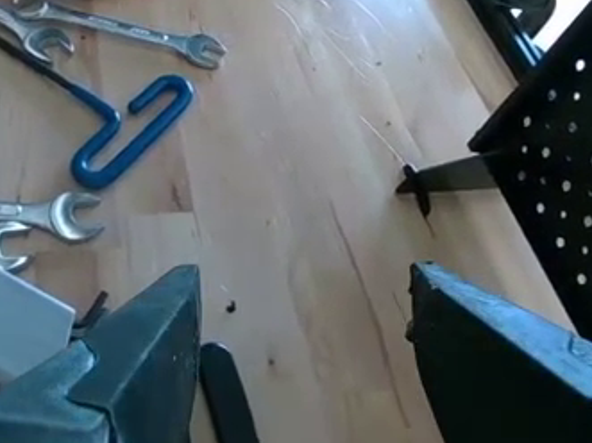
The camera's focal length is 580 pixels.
please estimate depth for the surface at column 553, row 227
[m] Answer: Approximately 0.352 m.
Where along the depth axis is the surface at column 338, row 152, counting from the camera? [m] Answer: Approximately 0.391 m.
Is the distance from the camera to the surface at column 151, row 309 smaller than the distance from the camera to the surface at column 549, row 279? (yes/no) Answer: Yes.
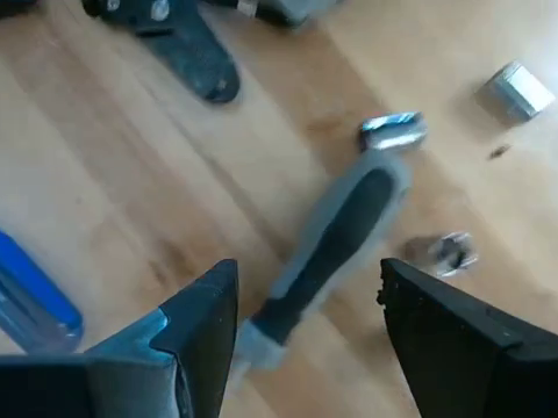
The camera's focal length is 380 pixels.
please estimate depth for the surface at column 371, row 317
[m] Answer: Approximately 0.168 m.
Where along the depth axis is the surface at column 214, row 28, counting from the camera? [m] Answer: Approximately 0.178 m.
Is the distance from the camera to the surface at column 471, row 168 smaller than the distance from the camera to the surface at column 210, row 373? (yes/no) Answer: No.
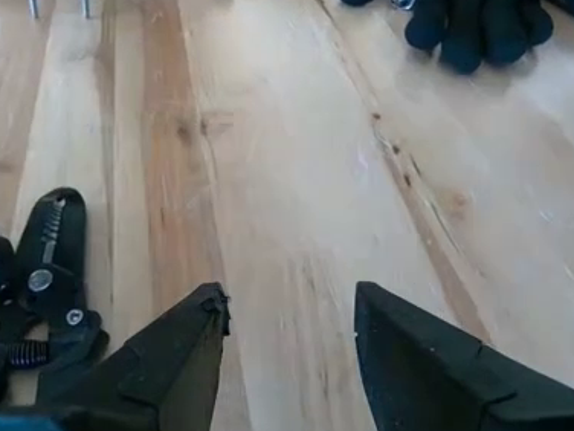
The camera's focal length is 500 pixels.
please estimate depth for the surface at column 119, row 266
[m] Answer: Approximately 0.192 m.
Where along the depth axis is the surface at column 179, row 411, counting from the camera? [m] Answer: Approximately 0.065 m.
Is the distance from the camera to the surface at column 399, row 424 smaller than the distance from the camera to the surface at column 518, row 268? (yes/no) Answer: Yes.
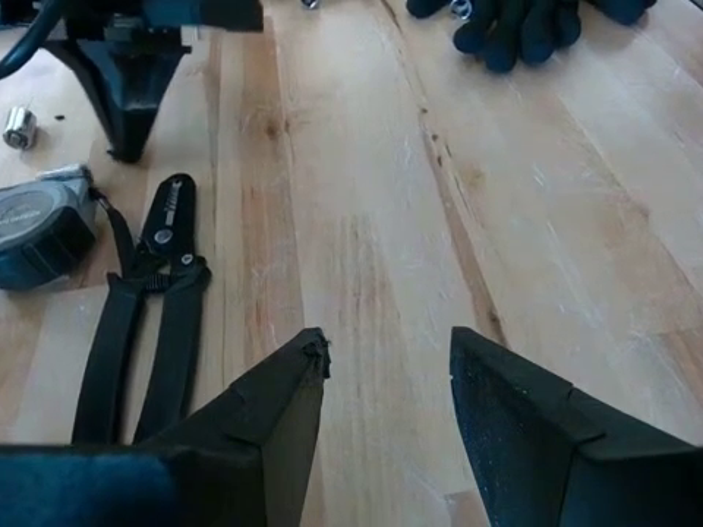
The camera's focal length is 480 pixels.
please estimate depth for the surface at column 24, row 169
[m] Answer: Approximately 0.310 m.
Where along the depth axis is the surface at column 195, row 289, counting from the camera? [m] Answer: Approximately 0.228 m.
Is the distance from the camera to the surface at column 35, row 128 smaller than the distance from the camera to the surface at column 254, row 328? (yes/no) Answer: No.
